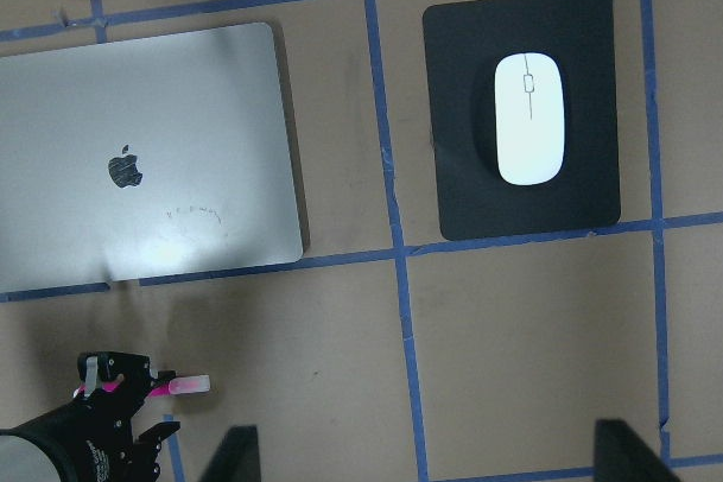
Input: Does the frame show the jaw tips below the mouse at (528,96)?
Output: yes
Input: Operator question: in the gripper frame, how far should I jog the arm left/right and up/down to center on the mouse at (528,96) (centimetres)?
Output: right by 11.2 cm, up by 14.8 cm
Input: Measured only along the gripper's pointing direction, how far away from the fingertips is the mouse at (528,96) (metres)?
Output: around 0.323 m
